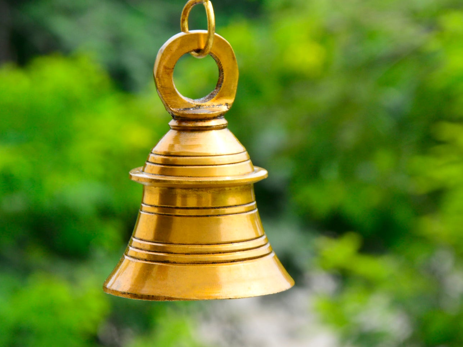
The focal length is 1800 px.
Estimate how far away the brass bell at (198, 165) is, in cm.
77.4
